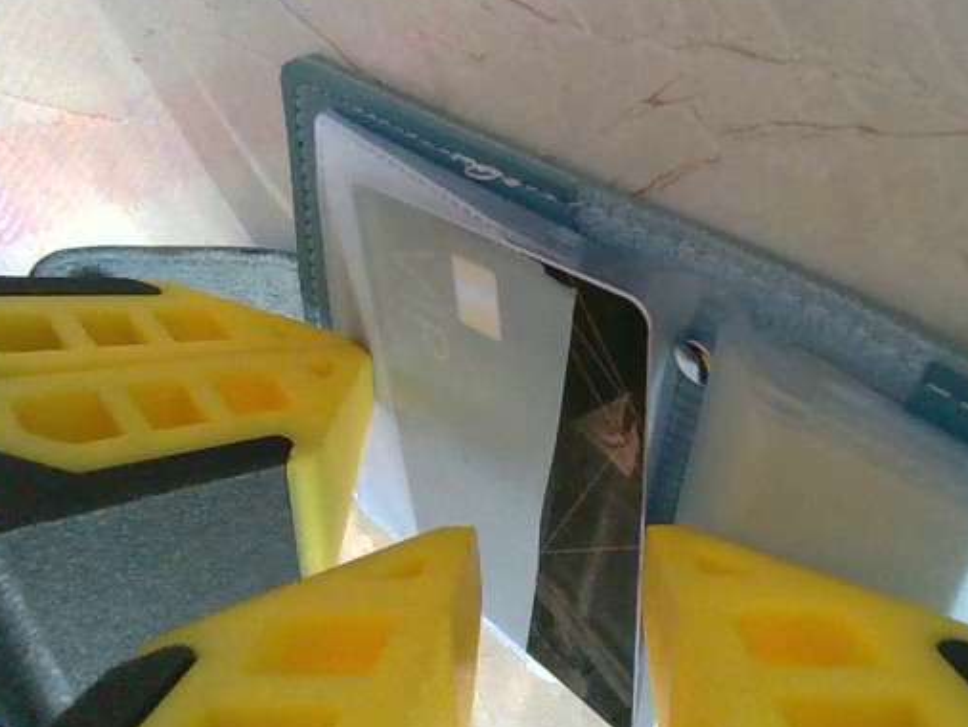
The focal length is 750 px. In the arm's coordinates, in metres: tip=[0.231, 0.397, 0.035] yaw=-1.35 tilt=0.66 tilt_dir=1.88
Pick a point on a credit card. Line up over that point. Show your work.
Credit card: pixel (586, 490)
Where the gripper would land: (616, 505)
Gap right in the image ≈ -0.005 m
Gap up in the image ≈ 0.000 m
Image right, in the arm's axes = (cos(yaw), sin(yaw)) = (cos(-1.35), sin(-1.35)) = (0.219, -0.976)
Image up, in the arm's axes = (-sin(yaw), cos(yaw)) = (0.976, 0.219)
Move = gap right × image right + gap up × image up = -0.005 × (0.219, -0.976) + 0.000 × (0.976, 0.219) = (-0.001, 0.005) m
New position = tip + move = (0.231, 0.397) + (-0.001, 0.005) = (0.230, 0.402) m
Distance to move = √((-0.001)² + 0.005²) = 0.005 m
Lined up to begin with (within 0.02 m)? 0.005 < 0.02, so yes
